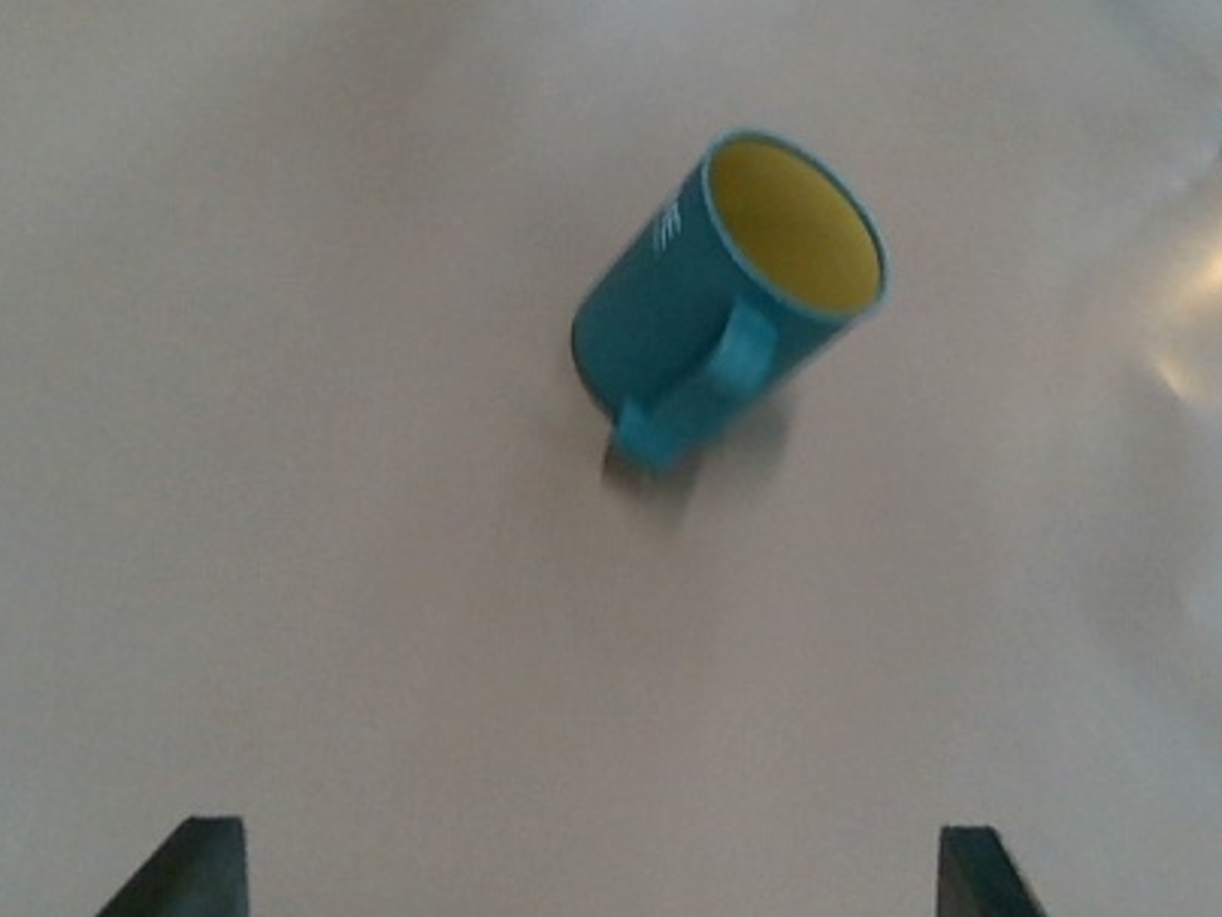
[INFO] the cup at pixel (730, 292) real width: 2.7 inches
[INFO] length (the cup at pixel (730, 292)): 4.7 inches
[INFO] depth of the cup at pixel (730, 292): 15.0 inches
